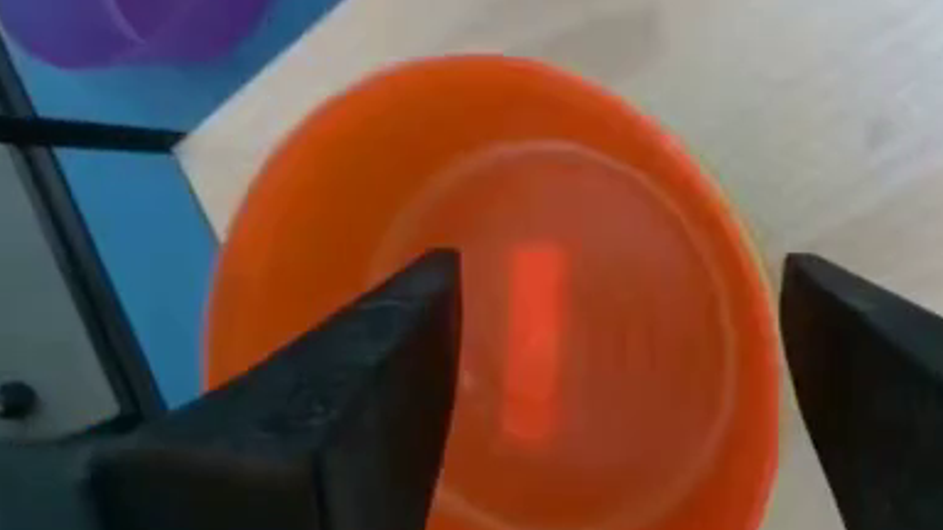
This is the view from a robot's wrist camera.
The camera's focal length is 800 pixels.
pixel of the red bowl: (492, 293)
